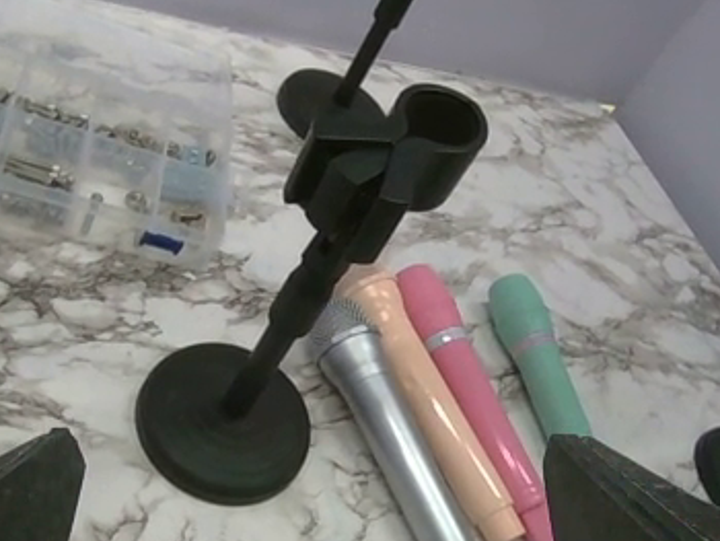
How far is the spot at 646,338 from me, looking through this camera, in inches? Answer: 30.5 inches
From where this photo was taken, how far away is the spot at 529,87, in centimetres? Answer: 101.8 centimetres
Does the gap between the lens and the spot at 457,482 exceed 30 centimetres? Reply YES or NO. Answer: YES
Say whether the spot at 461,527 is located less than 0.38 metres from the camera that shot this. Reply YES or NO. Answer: NO
